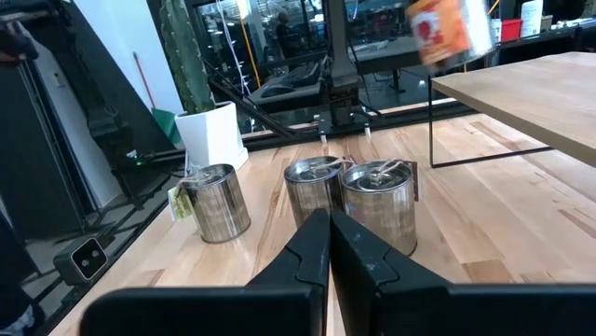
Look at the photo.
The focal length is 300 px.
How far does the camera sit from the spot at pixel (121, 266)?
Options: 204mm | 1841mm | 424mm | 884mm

424mm

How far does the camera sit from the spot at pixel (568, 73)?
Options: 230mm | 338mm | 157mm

338mm

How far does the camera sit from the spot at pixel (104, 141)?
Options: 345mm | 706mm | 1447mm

706mm

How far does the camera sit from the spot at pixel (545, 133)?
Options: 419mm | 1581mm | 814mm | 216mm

216mm

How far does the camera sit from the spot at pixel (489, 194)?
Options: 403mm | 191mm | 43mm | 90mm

403mm

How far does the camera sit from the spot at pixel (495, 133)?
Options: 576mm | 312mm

576mm

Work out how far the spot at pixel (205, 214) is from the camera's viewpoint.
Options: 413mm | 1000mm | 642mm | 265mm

413mm

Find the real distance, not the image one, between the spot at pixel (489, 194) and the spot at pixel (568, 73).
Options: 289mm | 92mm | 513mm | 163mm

163mm

